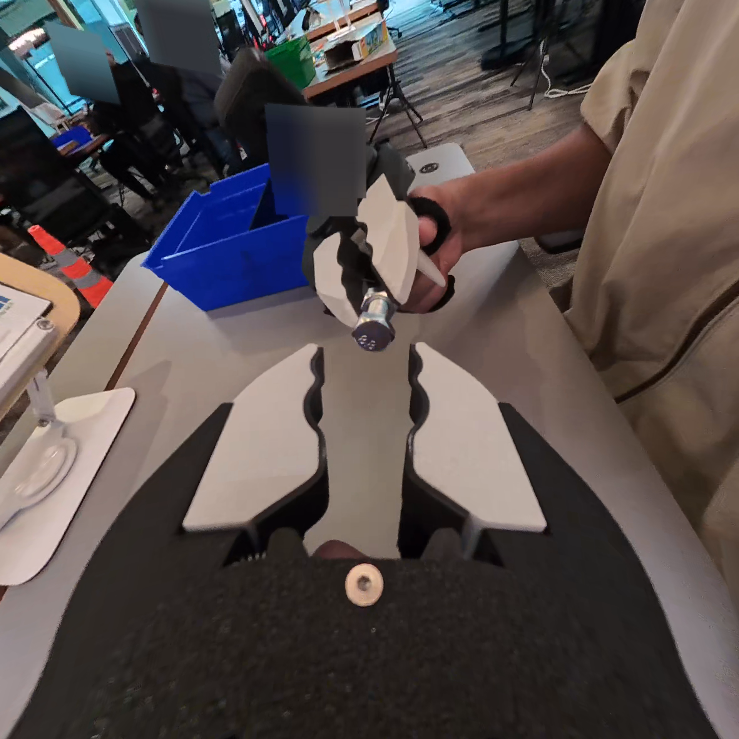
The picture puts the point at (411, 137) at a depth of 247.1 centimeters.
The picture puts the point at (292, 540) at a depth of 5.8 centimeters.
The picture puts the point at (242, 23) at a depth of 330.3 centimeters.
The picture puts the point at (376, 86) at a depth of 148.3 centimeters.
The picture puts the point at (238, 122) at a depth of 18.4 centimeters.
